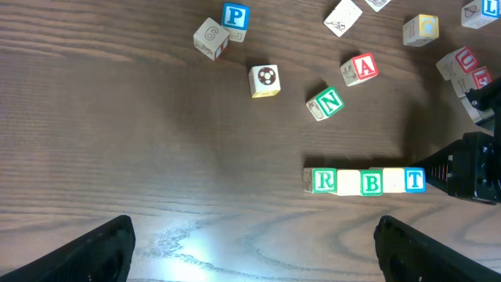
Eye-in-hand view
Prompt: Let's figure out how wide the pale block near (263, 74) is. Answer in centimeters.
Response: 3.4 cm.

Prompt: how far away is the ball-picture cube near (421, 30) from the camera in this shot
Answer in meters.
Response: 0.335 m.

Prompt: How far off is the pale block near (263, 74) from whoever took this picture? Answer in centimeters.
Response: 29.4 cm.

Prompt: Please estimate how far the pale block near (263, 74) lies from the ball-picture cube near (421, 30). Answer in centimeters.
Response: 22.8 cm.

